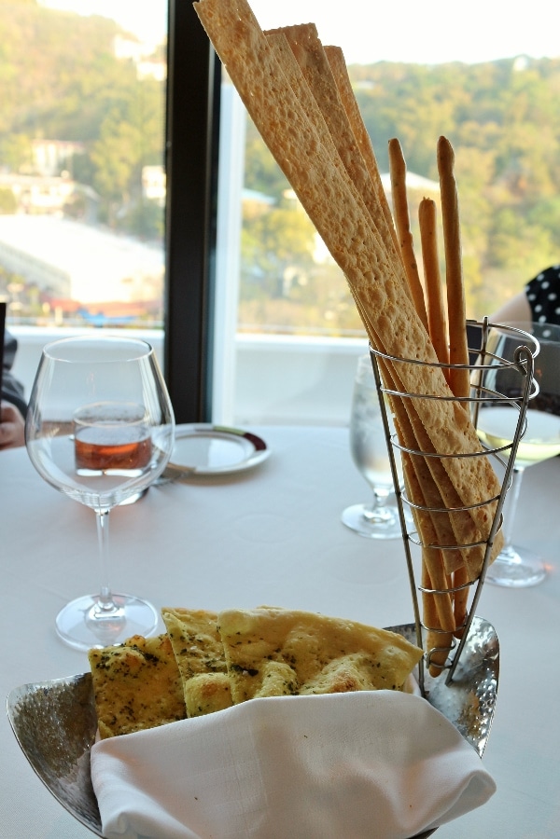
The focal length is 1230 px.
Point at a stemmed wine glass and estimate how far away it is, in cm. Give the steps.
Position in the image: (101, 456)
Edge pixels: (98, 338), (104, 643)
Size in the image = sqrt((104 - 98)^2 + (643 - 338)^2) = 305 px
Actual size: about 19.0 cm
Distance from the camera = focal length * actual size / size in the image = 1230 * 19.0 / 305 = 76.6 cm
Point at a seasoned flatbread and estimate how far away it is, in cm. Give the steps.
Position in the image: (309, 653)
Edge pixels: (225, 648), (417, 661)
Size in the image = sqrt((417 - 225)^2 + (661 - 648)^2) = 192 px
Actual size: about 9.9 cm
Distance from the camera = focal length * actual size / size in the image = 1230 * 9.9 / 192 = 63.4 cm
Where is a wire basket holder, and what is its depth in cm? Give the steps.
Position in the image: (496, 452)
Edge pixels: (423, 693), (484, 318)
Size in the image = sqrt((484 - 423)^2 + (693 - 318)^2) = 380 px
Actual size: about 21.0 cm
Distance from the camera = focal length * actual size / size in the image = 1230 * 21.0 / 380 = 68.0 cm
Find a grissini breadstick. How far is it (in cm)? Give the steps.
Position in the image: (453, 316)
Edge pixels: (441, 137), (460, 633)
Size in the image = sqrt((460 - 441)^2 + (633 - 137)^2) = 496 px
Actual size: about 27.0 cm
Distance from the camera = focal length * actual size / size in the image = 1230 * 27.0 / 496 = 67.0 cm
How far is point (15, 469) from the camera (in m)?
0.997
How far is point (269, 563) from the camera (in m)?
0.844
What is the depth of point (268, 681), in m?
0.610
